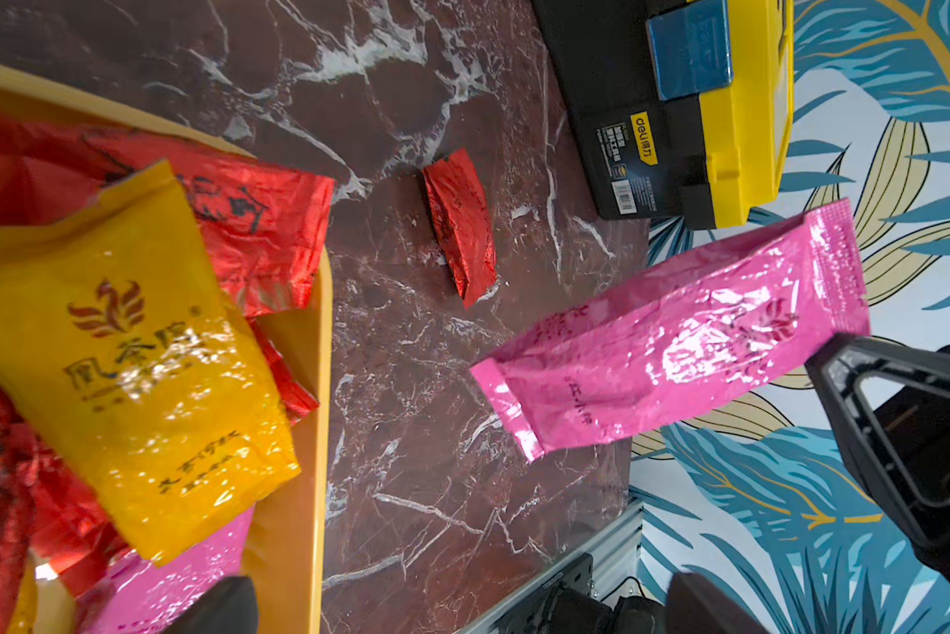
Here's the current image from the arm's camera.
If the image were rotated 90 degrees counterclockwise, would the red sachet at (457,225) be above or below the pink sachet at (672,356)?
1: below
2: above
1
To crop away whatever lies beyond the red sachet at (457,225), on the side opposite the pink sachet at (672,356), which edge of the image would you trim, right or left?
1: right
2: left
2
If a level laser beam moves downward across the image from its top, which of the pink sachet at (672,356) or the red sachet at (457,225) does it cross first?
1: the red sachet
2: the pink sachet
1
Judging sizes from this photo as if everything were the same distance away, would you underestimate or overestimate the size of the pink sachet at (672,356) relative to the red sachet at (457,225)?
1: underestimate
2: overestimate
2
